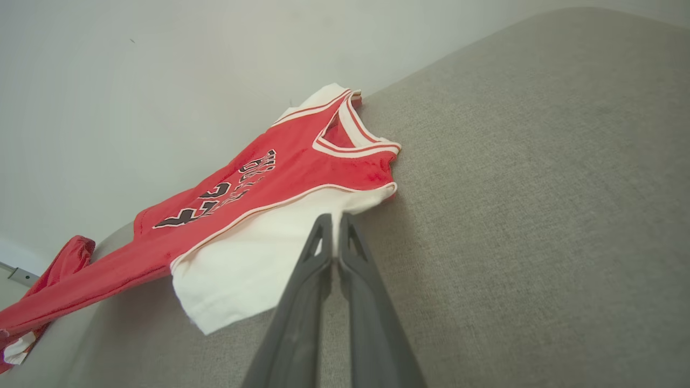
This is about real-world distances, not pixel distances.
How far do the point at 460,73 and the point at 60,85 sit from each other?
0.720m

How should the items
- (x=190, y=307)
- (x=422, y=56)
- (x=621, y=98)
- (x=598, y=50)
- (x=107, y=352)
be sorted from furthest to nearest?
(x=422, y=56) → (x=107, y=352) → (x=598, y=50) → (x=621, y=98) → (x=190, y=307)

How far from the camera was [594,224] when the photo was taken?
5.24 inches

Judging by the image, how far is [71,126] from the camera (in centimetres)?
55.0

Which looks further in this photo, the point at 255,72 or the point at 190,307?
the point at 255,72

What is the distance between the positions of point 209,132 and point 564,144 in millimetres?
591

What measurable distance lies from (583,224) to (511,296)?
55mm

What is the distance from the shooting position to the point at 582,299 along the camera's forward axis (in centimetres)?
11.8

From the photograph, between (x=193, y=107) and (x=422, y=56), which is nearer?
(x=422, y=56)

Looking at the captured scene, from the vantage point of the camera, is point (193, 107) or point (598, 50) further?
point (193, 107)

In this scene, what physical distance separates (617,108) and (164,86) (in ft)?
2.092

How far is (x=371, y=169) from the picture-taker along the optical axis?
0.696ft

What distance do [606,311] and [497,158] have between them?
0.106 metres

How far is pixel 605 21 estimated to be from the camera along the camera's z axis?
9.57 inches

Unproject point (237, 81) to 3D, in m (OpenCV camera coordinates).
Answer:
(-0.198, -0.209, 0.491)

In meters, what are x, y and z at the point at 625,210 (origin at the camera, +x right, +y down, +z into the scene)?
(0.146, 0.009, 0.131)

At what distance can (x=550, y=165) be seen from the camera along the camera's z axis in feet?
0.538

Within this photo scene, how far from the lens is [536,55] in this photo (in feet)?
0.803

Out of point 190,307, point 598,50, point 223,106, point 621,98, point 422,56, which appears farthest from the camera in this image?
point 223,106

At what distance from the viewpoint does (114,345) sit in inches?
10.17

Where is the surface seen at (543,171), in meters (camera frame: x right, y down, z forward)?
(0.126, -0.014, 0.164)

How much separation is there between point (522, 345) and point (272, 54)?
1.666 feet

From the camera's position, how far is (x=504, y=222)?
155mm
